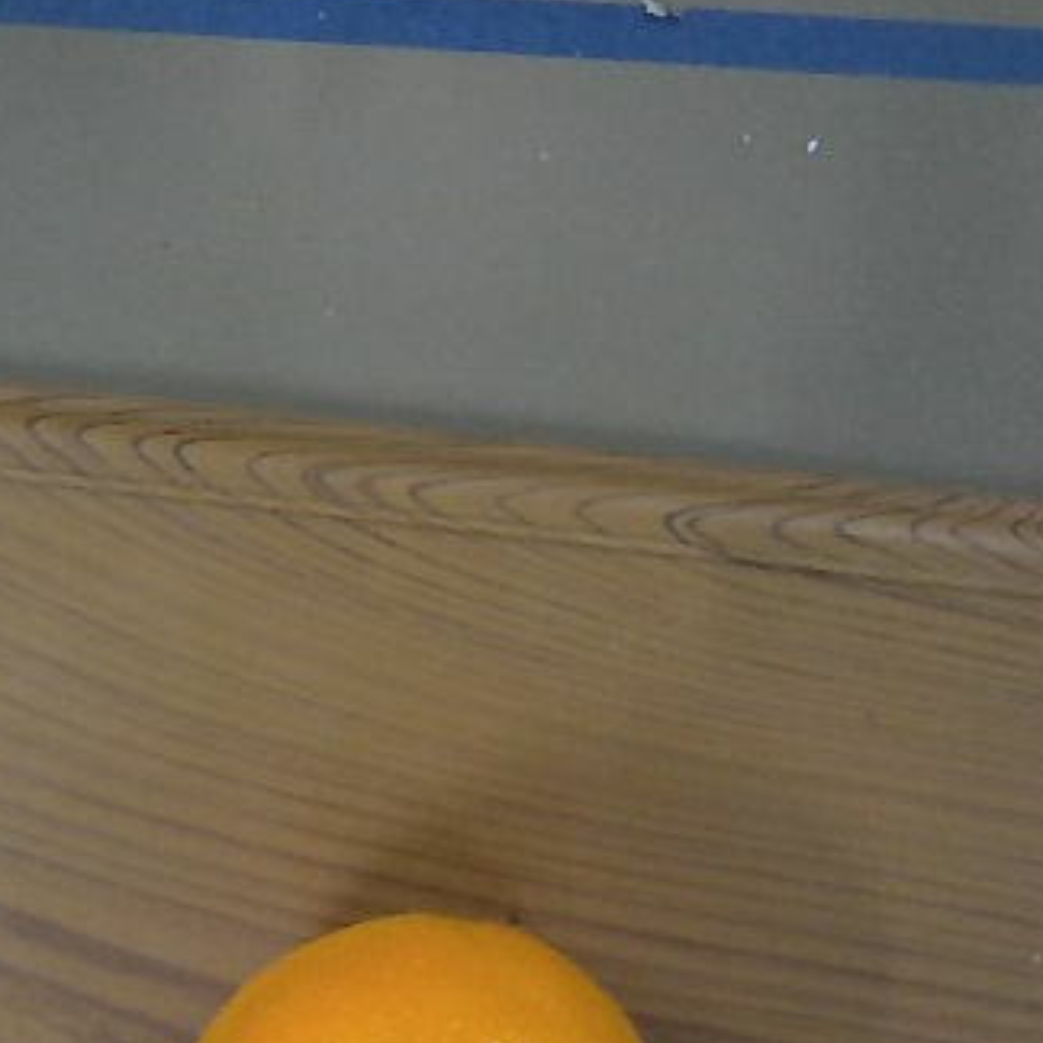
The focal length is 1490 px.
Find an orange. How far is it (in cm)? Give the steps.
Pixel: (397, 1015)
Endpoints: (220, 1014), (622, 1014)
Size in pixels = 622 - 220 = 402 px
True size ≈ 5.6 cm
Depth = focal length * true size / size in pixels = 1490 * 5.6 / 402 = 20.8 cm
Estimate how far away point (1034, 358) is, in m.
0.258
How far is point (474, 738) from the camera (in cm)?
24.1
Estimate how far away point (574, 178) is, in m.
0.260
